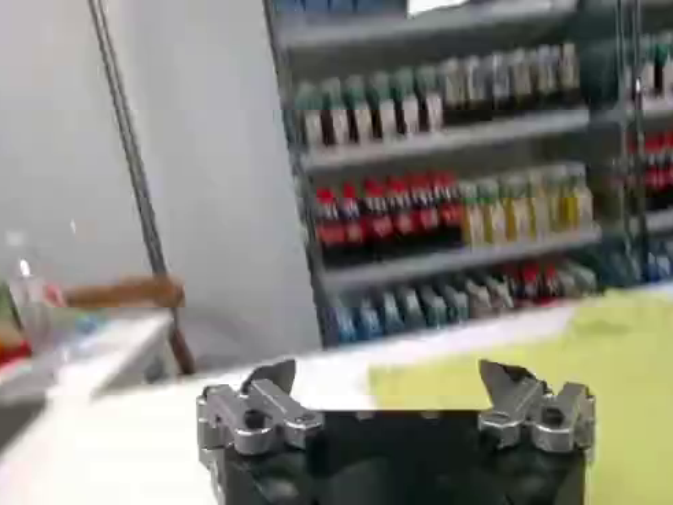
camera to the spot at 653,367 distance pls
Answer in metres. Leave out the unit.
0.40

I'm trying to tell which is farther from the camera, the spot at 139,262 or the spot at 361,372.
spot at 139,262

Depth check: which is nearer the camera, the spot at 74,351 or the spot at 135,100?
spot at 74,351

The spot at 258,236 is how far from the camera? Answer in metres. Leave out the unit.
1.90

